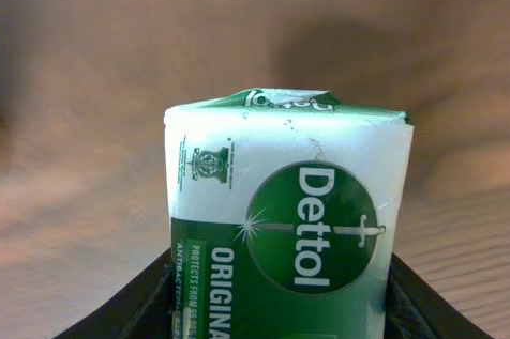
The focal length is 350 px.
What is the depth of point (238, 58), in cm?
15.5
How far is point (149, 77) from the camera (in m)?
0.158
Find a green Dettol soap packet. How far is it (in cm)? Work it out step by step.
Position in the image: (286, 159)
Edges: (170, 216), (395, 216)
Size in pixels = 395 - 170 = 225 px
Physical size: about 4.8 cm
Distance from the camera = focal length * physical size / size in pixels = 350 * 4.8 / 225 = 7.5 cm
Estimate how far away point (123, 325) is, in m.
0.058
